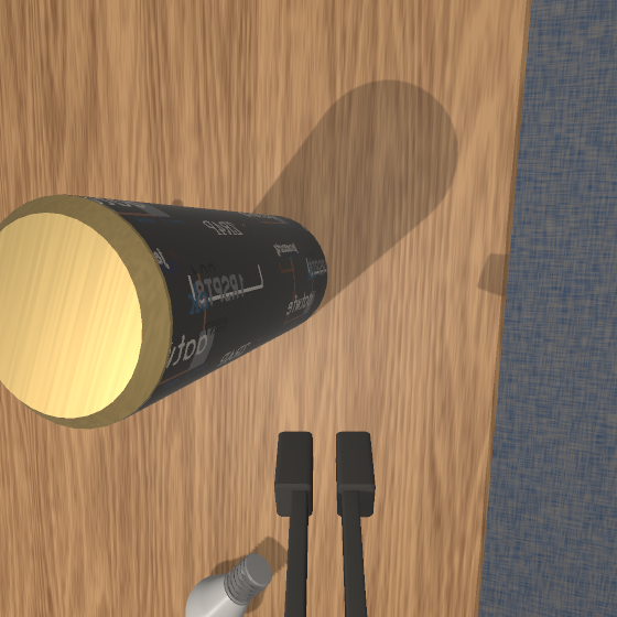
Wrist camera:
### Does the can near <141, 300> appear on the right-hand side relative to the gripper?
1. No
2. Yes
1

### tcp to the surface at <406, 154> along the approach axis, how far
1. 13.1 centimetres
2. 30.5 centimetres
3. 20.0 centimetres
1

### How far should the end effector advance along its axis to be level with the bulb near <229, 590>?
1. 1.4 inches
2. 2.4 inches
1

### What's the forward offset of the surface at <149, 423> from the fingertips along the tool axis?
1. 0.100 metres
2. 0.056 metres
1

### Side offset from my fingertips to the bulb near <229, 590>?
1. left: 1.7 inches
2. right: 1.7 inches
1

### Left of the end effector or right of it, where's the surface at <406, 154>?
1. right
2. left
1

